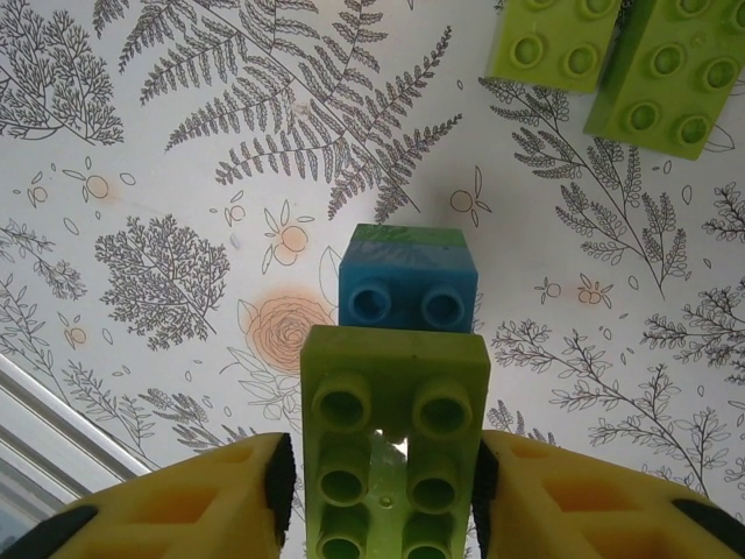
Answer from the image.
Aligning the claw with the green toy block at (396,396) in the end effector's frame takes 0.1 in to the right and 0.7 in up.
